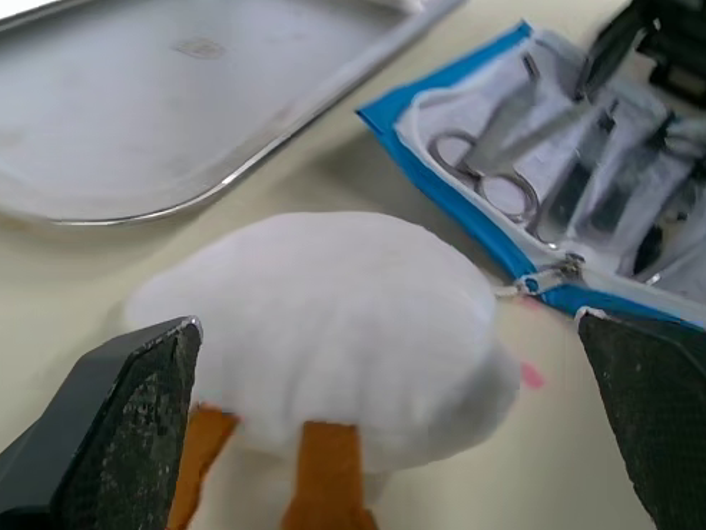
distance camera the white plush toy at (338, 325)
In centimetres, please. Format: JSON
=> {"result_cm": 11.8}
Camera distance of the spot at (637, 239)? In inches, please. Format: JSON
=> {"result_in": 8.3}
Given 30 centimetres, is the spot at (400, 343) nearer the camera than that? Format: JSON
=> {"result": true}
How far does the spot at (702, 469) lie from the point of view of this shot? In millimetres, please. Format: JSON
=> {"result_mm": 70}
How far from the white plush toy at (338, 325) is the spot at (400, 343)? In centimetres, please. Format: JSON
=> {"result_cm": 1.3}
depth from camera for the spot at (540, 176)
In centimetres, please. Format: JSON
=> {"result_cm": 22.0}
